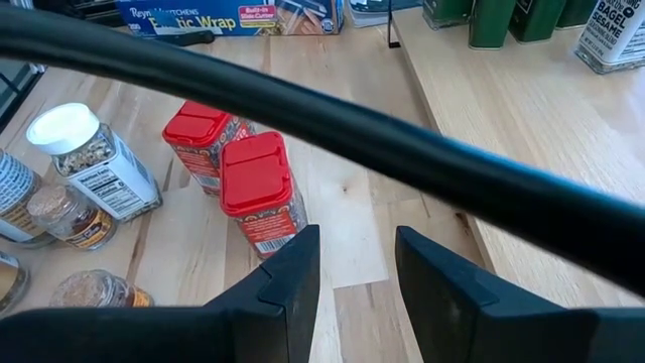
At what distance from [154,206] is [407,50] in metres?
0.300

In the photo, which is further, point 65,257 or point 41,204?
point 65,257

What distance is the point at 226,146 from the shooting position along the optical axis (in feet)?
0.781

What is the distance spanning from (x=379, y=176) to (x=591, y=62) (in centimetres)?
21.8

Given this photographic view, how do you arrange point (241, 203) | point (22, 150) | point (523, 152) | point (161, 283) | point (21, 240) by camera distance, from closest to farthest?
point (241, 203) → point (523, 152) → point (161, 283) → point (21, 240) → point (22, 150)

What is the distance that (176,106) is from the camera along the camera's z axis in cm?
41.1

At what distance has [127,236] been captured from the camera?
30.1 centimetres

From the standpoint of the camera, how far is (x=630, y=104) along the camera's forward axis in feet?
0.866

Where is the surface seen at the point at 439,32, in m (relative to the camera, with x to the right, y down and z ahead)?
(0.122, -0.164, 0.355)

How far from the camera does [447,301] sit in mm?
68

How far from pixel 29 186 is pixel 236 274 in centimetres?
19.6

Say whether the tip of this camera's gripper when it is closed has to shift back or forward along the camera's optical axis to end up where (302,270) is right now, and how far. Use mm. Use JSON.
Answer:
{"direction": "back", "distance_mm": 36}

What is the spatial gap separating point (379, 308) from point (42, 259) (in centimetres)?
30.7

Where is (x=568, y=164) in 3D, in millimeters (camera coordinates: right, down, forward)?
(176, -13, 236)

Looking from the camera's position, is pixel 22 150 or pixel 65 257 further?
pixel 22 150

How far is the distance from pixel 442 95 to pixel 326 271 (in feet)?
0.617

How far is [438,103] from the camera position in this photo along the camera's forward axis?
292mm

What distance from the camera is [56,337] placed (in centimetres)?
3.5

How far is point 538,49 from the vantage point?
31.9cm

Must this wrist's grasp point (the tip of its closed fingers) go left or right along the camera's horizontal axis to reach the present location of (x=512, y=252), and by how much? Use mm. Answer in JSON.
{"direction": "right", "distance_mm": 105}

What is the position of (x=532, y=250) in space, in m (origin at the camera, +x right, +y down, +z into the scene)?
(0.128, 0.042, 0.202)

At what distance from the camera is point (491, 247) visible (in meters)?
0.207

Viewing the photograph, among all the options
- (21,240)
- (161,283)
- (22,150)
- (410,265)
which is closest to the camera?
(410,265)

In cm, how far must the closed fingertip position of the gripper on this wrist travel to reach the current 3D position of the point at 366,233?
16.6

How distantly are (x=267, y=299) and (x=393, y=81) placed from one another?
1.199 feet

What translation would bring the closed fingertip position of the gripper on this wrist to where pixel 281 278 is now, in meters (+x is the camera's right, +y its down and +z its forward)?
(-0.020, 0.002, -0.041)

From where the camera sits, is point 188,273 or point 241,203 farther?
point 188,273
